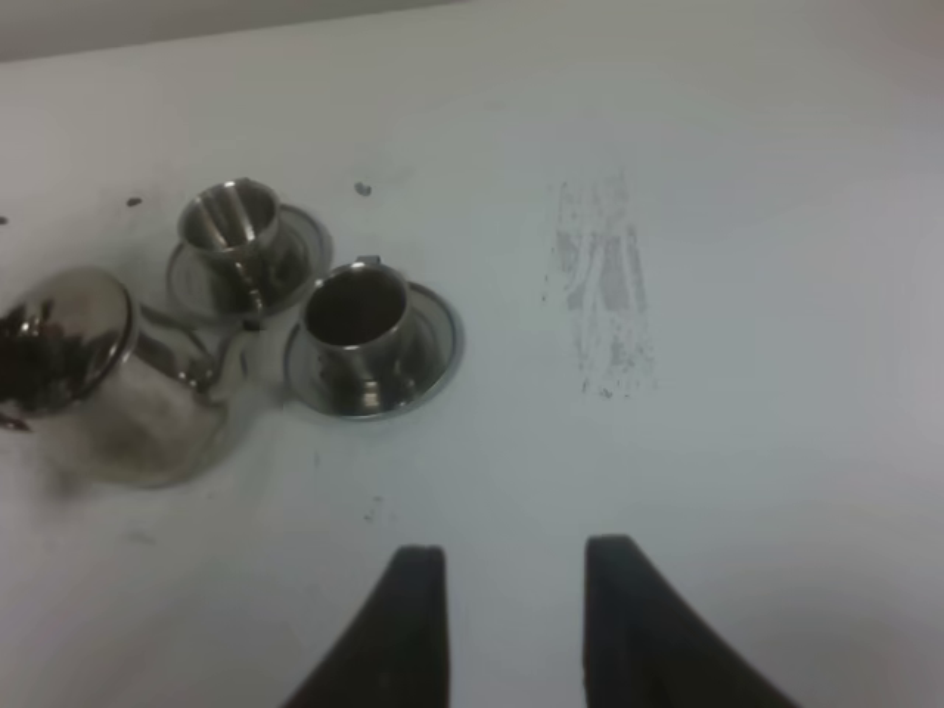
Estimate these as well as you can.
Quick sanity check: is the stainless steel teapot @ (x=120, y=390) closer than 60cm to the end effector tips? yes
